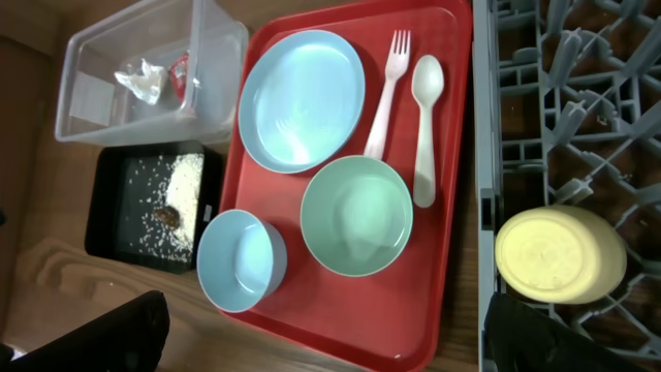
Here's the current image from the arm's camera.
If you rotated the image a half turn, which side of the white plastic fork @ (400, 48) would the yellow cup @ (561, 252) be on, left or right?
[1] right
[2] left
[2] left

Rebuilding this photo as paper cutout layers, should the yellow cup @ (561, 252) be placed in front of the white plastic spoon @ (428, 86)?
[1] yes
[2] no
[1] yes

If x increases rightward in the image, is the image x of the white plastic spoon @ (428, 86) minus the image x of the yellow cup @ (561, 252) positive or negative?
[1] positive
[2] negative
[2] negative

